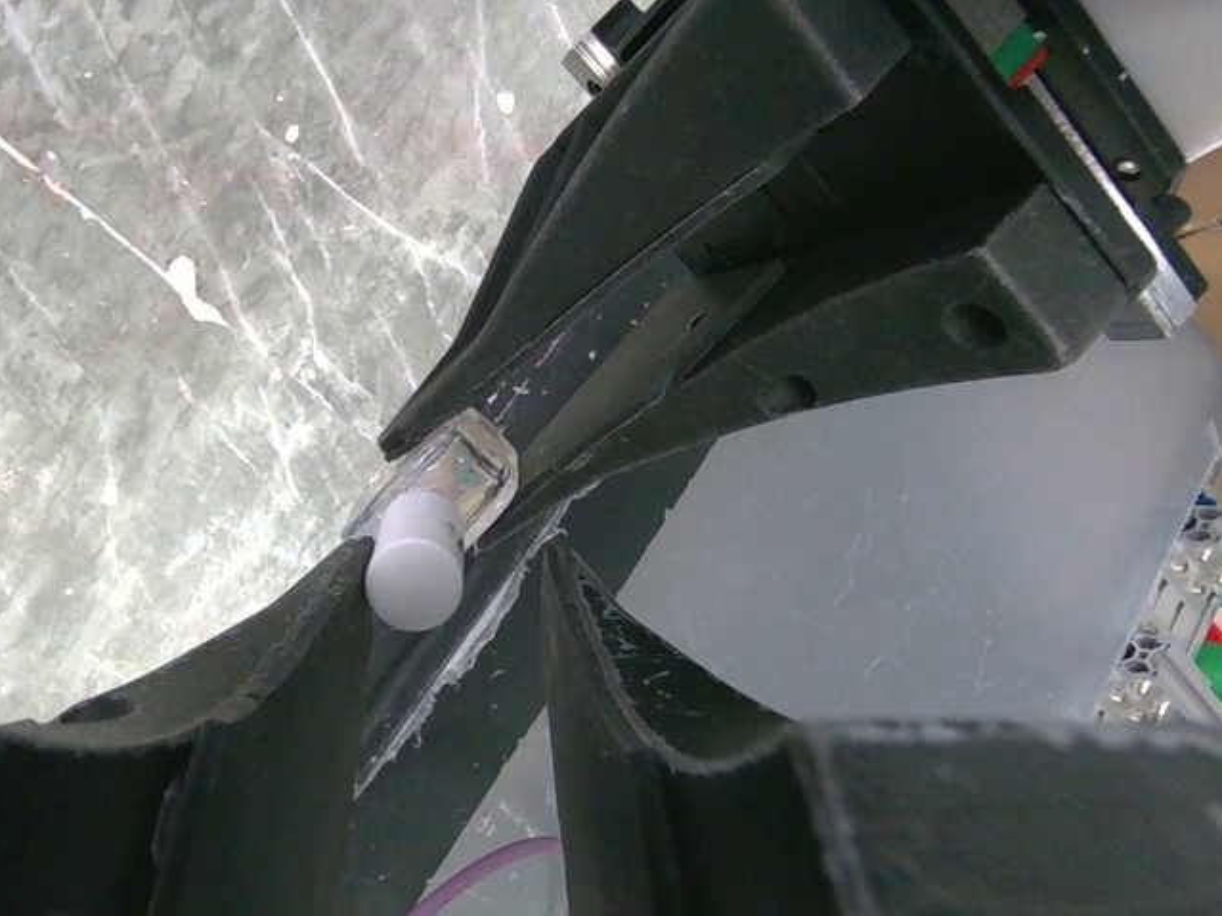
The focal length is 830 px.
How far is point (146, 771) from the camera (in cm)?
4.5
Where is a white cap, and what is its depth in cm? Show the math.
Position in the image: (415, 567)
Opposite edges: (372, 559), (462, 561)
Size in pixels = √((462 - 372)² + (561 - 559)²) = 90 px
Physical size ≈ 1.4 cm
Depth = focal length · physical size / size in pixels = 830 · 1.4 / 90 = 12.9 cm
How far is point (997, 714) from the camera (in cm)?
54.5
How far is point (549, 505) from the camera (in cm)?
17.2
